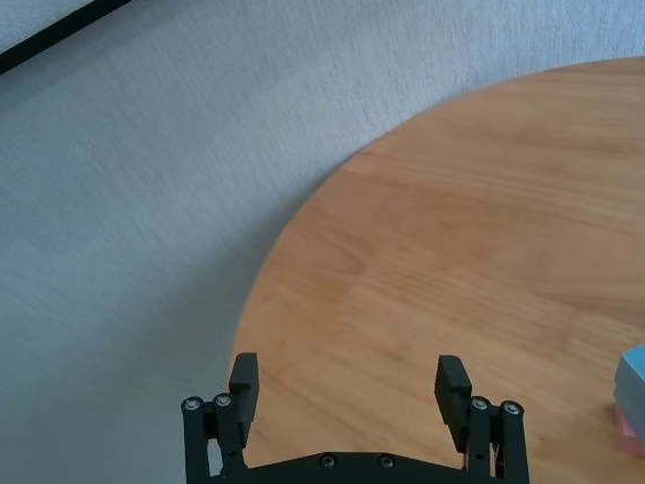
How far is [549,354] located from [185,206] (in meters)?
0.362

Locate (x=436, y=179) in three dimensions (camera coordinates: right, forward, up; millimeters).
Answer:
(112, 444, 62)

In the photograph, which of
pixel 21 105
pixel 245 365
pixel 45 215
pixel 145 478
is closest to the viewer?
pixel 245 365

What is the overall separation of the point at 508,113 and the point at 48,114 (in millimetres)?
432

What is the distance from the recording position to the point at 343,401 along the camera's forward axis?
12.92 inches

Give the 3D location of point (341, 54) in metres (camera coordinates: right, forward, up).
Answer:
(0.019, 0.444, 0.184)

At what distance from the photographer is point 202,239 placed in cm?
50.7

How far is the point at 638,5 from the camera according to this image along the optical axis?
0.557m

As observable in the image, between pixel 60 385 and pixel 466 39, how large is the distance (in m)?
0.626

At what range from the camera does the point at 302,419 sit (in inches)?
13.01

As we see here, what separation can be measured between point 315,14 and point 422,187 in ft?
0.618

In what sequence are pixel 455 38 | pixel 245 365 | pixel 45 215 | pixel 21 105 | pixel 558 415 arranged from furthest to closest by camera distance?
pixel 455 38, pixel 45 215, pixel 21 105, pixel 558 415, pixel 245 365

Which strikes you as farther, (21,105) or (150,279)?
(150,279)

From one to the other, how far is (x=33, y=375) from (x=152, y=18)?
42.6 cm

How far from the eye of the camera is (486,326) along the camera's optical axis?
328 mm

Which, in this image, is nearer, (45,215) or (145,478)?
(45,215)

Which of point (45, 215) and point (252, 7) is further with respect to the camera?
point (45, 215)

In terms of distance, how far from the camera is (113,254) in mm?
472

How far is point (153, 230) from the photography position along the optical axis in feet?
1.559

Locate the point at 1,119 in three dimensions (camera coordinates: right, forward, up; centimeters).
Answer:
(-25.8, 35.9, 9.8)

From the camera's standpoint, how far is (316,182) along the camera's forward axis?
0.522 m

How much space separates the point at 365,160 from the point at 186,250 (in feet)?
0.734

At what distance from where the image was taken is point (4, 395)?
0.519m
